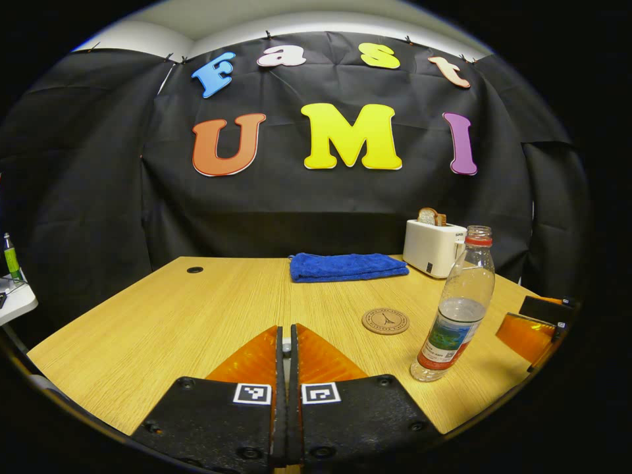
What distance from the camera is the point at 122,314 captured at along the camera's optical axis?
0.853 ft

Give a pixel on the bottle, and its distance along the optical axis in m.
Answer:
(455,315), 0.155 m

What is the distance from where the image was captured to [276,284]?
1.673 ft

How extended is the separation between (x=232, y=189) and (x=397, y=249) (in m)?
0.64

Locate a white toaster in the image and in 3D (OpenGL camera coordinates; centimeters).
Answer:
[432,247], at (31.7, -2.9, -51.0)

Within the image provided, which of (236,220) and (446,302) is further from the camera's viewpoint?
(236,220)

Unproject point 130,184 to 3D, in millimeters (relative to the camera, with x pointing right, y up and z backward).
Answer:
(-758, 264, -595)

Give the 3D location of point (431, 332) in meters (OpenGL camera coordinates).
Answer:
(0.130, -0.114, -0.183)

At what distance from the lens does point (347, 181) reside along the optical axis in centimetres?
67.7

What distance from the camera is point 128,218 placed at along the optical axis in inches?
23.76

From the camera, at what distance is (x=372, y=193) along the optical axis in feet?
2.22

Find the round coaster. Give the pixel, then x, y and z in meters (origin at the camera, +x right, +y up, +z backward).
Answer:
[385, 320], at (0.130, -0.169, -0.339)

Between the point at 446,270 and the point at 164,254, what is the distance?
3.384 ft

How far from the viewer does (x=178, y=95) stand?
619mm

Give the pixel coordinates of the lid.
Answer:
(285, 345)

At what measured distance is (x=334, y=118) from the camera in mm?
644

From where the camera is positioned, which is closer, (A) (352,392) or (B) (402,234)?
(A) (352,392)

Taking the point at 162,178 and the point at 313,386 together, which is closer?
the point at 313,386

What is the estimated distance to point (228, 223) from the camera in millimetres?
705

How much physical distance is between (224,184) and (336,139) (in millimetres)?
434

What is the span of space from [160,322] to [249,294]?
0.21 meters

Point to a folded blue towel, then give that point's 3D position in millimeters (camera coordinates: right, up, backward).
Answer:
[347, 266], at (88, -91, -573)
